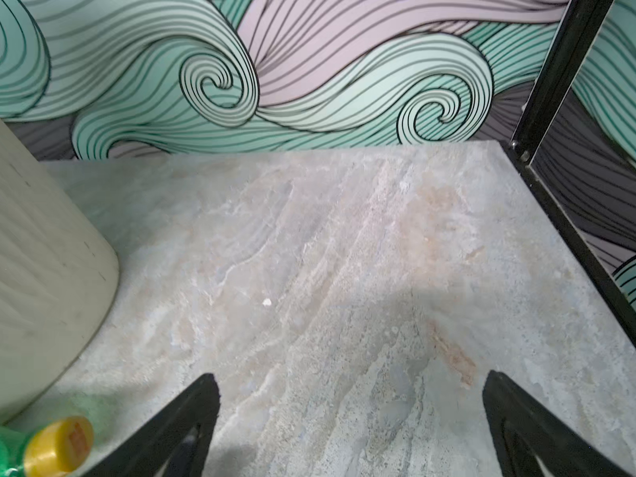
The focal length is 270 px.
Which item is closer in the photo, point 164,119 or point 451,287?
point 451,287

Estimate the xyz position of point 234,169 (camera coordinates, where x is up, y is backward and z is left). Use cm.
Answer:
(9.6, -41.6, 12.0)

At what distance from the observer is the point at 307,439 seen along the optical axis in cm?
19.4

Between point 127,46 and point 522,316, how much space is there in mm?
558

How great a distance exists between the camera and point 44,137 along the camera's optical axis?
49.0cm

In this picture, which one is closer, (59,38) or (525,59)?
(525,59)

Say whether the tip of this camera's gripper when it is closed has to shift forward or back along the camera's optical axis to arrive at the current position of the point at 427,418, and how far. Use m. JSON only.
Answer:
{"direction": "forward", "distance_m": 0.094}

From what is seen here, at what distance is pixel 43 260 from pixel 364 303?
0.834ft

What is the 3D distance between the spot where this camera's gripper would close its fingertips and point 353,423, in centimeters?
12.7

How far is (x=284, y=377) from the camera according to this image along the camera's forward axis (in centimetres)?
22.2

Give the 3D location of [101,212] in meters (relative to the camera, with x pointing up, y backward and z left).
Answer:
(0.033, -0.386, 0.279)

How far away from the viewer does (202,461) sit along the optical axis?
91mm

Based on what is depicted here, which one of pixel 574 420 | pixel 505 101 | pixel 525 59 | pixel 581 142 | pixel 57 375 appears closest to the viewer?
pixel 574 420

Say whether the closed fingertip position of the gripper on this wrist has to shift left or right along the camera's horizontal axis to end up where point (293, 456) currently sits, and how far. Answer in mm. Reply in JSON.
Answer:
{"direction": "left", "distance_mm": 26}

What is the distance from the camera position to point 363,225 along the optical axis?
0.315 meters

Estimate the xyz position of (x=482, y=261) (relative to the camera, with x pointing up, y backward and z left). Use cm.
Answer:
(-2.3, -26.1, -17.1)

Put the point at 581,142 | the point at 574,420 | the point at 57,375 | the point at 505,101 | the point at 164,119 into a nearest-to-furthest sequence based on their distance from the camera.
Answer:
the point at 574,420
the point at 57,375
the point at 581,142
the point at 505,101
the point at 164,119

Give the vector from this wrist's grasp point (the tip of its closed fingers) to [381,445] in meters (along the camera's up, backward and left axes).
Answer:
(-0.085, -0.090, -0.034)

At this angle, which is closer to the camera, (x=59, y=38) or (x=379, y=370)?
(x=379, y=370)

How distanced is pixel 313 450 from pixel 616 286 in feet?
1.161

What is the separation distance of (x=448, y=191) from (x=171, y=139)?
44.5 cm

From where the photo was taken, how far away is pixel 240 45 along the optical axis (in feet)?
1.225

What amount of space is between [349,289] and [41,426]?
0.253 m

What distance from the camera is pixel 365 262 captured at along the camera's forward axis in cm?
28.1

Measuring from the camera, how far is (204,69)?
39.8 centimetres

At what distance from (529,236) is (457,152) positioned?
0.162m

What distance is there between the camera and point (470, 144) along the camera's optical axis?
0.389 m
